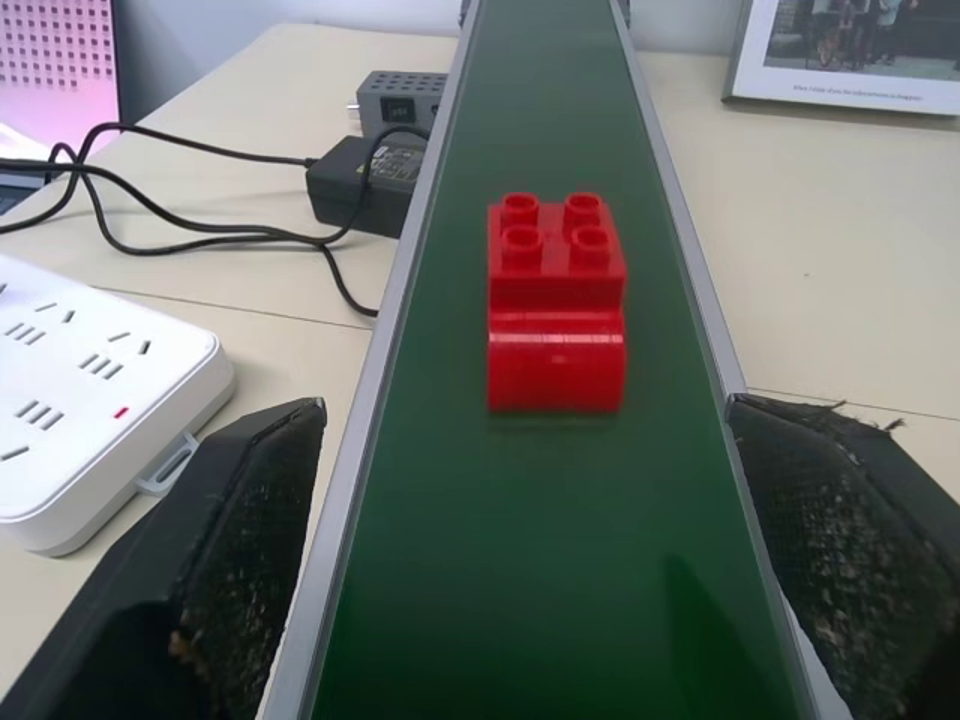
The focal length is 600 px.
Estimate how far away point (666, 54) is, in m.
0.530
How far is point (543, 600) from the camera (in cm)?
10.6
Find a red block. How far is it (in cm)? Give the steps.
Pixel: (555, 263)
Edges: (489, 303), (621, 303)
Span in pixels = 621 - 489 = 132 px
True span: about 3.0 cm
Distance from the camera = focal length * true span / span in pixels = 600 * 3.0 / 132 = 13.6 cm
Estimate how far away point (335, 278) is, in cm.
30.0
